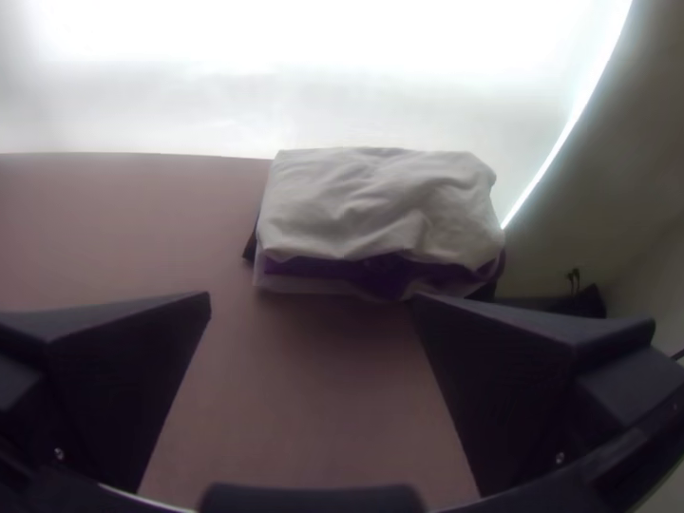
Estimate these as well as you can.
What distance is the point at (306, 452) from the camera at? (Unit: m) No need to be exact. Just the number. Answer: 0.31
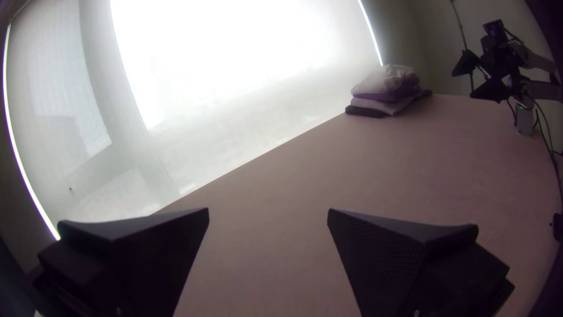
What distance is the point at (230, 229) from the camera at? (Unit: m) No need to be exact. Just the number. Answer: 0.30
